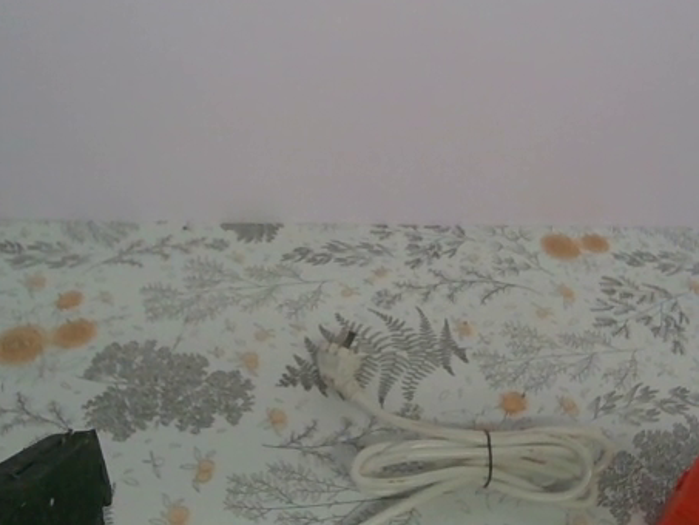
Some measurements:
**distance camera the point at (298,224)**
0.665 m

**How far apart, point to point, are the point at (391,255) and the point at (263,158)?**
0.150 m

**distance from camera to the point at (263,158)?**
0.611 m

